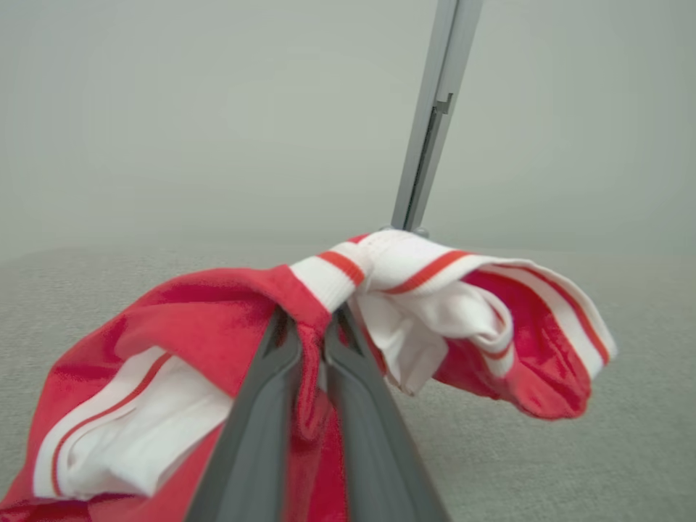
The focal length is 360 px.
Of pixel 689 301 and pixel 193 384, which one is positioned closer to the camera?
pixel 193 384

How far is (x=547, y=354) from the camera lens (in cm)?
14.3

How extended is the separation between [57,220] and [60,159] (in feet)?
0.432

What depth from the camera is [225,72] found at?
579 mm

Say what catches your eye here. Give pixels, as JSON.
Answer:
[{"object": "garment", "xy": [204, 318]}]

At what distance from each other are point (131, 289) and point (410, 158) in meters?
0.558

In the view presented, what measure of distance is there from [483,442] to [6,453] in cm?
28.3

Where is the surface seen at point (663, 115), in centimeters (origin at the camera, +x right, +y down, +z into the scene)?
(61.4, -28.4, 72.4)

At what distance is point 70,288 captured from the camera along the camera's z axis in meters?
0.309

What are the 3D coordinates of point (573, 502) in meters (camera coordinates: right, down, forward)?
(0.127, 0.135, 0.197)

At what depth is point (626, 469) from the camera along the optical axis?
0.217m

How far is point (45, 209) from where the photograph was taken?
0.643 meters

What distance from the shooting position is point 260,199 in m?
0.705

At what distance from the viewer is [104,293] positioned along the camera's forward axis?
30.6 centimetres

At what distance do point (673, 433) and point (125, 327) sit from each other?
1.111ft

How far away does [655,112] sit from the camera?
0.719 meters

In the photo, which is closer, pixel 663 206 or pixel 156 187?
pixel 156 187

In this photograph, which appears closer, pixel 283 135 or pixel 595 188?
pixel 283 135
